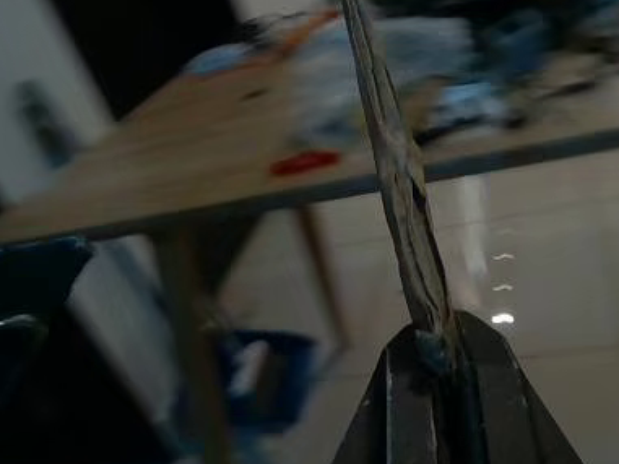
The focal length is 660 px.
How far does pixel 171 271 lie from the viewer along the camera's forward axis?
799mm

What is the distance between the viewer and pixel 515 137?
492 millimetres

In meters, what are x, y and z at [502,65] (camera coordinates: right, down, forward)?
(0.175, -0.151, 0.582)

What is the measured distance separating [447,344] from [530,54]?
0.541m

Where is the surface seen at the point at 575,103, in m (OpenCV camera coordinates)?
(0.212, -0.103, 0.506)

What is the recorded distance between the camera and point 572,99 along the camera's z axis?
51.3cm

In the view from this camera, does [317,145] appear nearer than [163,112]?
Yes

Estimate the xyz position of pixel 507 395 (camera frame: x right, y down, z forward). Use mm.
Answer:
(25, 20, 79)

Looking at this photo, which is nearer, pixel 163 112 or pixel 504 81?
pixel 504 81

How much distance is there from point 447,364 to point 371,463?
0.017 metres

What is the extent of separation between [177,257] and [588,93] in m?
0.493

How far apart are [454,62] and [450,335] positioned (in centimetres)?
54.1

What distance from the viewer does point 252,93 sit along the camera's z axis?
0.888 meters

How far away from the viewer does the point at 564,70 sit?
0.566m

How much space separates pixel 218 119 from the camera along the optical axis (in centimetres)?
85.2

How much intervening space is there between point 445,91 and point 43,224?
45.8 cm

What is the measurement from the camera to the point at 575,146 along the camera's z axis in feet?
1.540

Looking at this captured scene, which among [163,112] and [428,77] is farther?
[163,112]

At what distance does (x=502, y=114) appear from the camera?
527mm

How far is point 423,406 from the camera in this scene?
3.15 inches

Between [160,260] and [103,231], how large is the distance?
126mm
